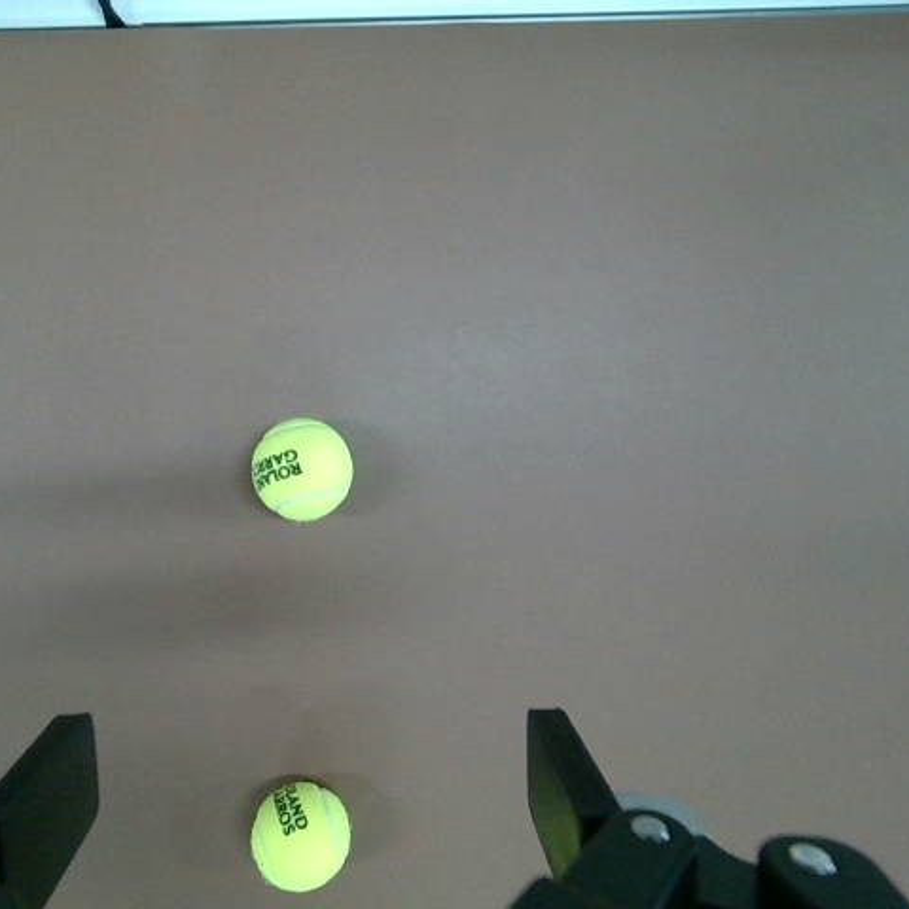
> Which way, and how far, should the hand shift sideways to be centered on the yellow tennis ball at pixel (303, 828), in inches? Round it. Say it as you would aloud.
one inch to the left
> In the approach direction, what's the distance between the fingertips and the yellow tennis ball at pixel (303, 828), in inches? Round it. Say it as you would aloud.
eleven inches
